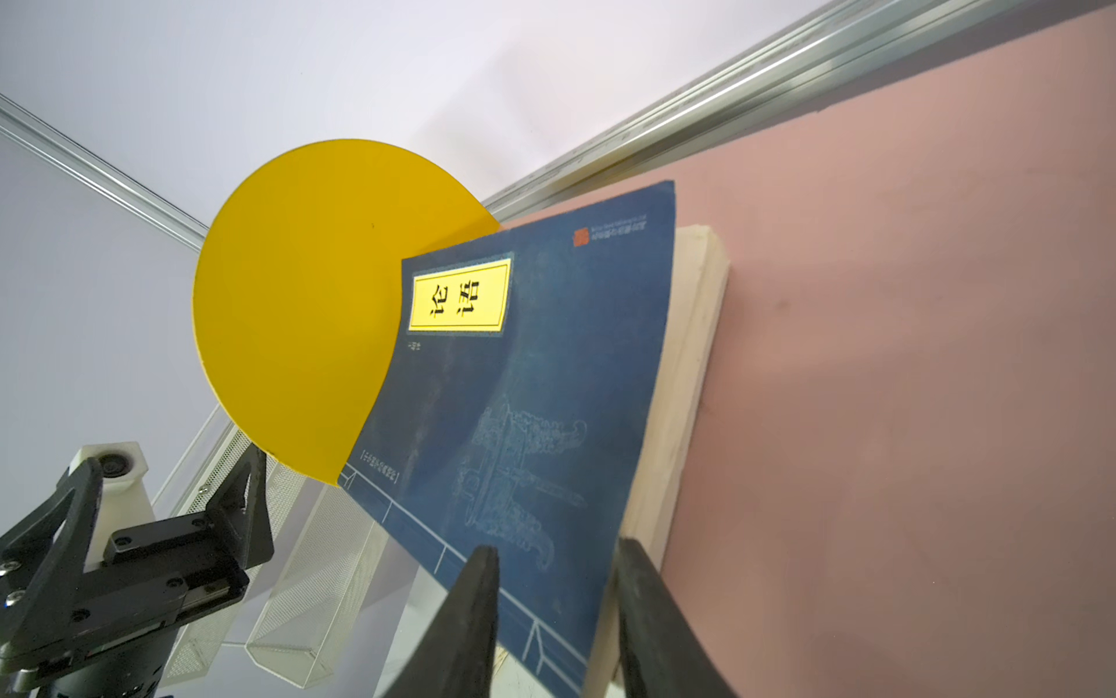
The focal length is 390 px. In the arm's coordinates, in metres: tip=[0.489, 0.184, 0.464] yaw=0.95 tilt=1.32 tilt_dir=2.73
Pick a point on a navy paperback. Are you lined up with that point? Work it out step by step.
Navy paperback: at (530, 393)
Where the gripper would land if it went straight down: (578, 575)
Error right in the picture ≈ -0.011 m
Error up in the picture ≈ 0.055 m
Picture right, in the arm's axes = (cos(yaw), sin(yaw)) = (cos(0.95), sin(0.95)) = (0.582, 0.813)
Picture up, in the arm's axes = (-sin(yaw), cos(yaw)) = (-0.813, 0.582)
Move = error right × picture right + error up × picture up = -0.011 × (0.582, 0.813) + 0.055 × (-0.813, 0.582) = (-0.051, 0.023) m
Goal = tip + move = (0.489, 0.184) + (-0.051, 0.023) = (0.438, 0.207) m
Distance to move = √((-0.051)² + 0.023²) = 0.056 m
Lined up (within 0.02 m)? 0.056 ≥ 0.02, so no
